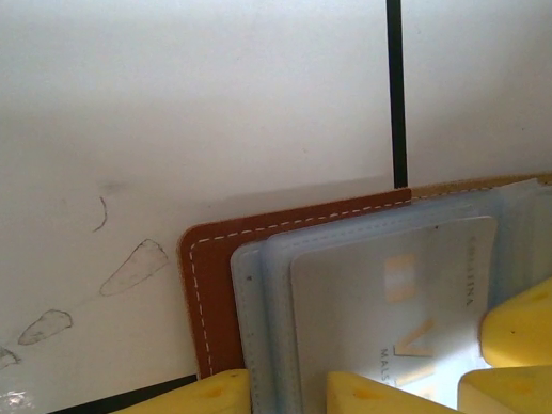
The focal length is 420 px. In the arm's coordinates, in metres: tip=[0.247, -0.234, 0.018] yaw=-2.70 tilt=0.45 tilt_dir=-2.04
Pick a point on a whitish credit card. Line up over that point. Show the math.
Whitish credit card: pixel (391, 299)
Spot straight below the gripper: (288, 390)
Error right in the picture ≈ 0.024 m
Error up in the picture ≈ 0.020 m
Picture right, in the arm's axes = (cos(yaw), sin(yaw)) = (cos(-2.70), sin(-2.70)) = (-0.904, -0.427)
Picture up, in the arm's axes = (-sin(yaw), cos(yaw)) = (0.427, -0.904)
Move = error right * picture right + error up * picture up = 0.024 * (-0.904, -0.427) + 0.020 * (0.427, -0.904) = (-0.013, -0.028) m
Target = tip + move = (0.247, -0.234) + (-0.013, -0.028) = (0.234, -0.262) m
Distance to move = sqrt((-0.013)^2 + (-0.028)^2) = 0.031 m
Already lined up (within 0.02 m)? 0.031 >= 0.02, so no
